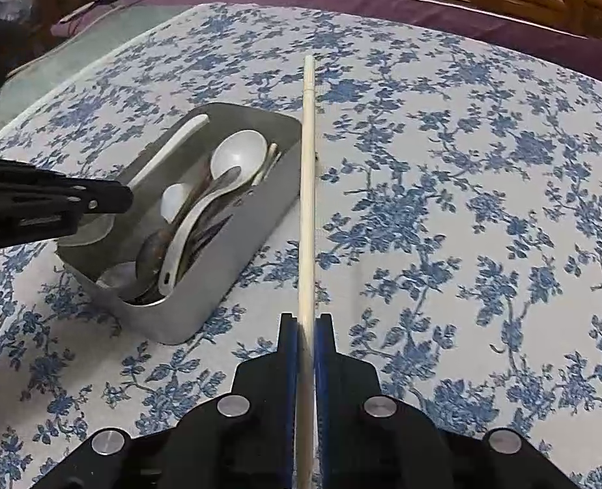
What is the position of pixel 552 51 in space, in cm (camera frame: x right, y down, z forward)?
(63.3, -47.8, 77.7)

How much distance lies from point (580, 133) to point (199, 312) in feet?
1.520

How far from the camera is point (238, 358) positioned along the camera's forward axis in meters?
0.259

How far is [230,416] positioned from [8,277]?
358 millimetres

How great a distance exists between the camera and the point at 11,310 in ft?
0.952

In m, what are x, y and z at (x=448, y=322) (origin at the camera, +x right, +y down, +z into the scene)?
(0.102, 0.055, 0.262)

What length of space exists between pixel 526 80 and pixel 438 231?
34.0 cm

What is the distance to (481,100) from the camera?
0.437 meters

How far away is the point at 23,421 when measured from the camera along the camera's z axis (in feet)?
0.743

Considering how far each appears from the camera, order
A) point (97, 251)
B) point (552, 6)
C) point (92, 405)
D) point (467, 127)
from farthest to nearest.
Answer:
point (552, 6) > point (467, 127) > point (97, 251) > point (92, 405)

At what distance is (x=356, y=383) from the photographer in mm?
92

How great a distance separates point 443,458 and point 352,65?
20.73 inches

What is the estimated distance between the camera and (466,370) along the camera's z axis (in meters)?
0.238

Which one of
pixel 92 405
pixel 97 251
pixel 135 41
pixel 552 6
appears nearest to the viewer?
pixel 92 405

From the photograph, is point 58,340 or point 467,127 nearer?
point 58,340

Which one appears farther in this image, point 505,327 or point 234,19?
point 234,19

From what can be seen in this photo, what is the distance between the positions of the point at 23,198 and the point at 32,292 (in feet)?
0.661

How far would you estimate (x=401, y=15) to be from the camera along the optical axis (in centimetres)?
92.1

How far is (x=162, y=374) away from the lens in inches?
10.00

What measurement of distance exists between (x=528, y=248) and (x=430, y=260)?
8.9cm

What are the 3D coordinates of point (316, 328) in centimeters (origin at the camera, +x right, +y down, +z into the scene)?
(0.5, 2.4, 11.5)

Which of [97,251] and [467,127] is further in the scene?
[467,127]

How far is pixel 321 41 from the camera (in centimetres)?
56.7
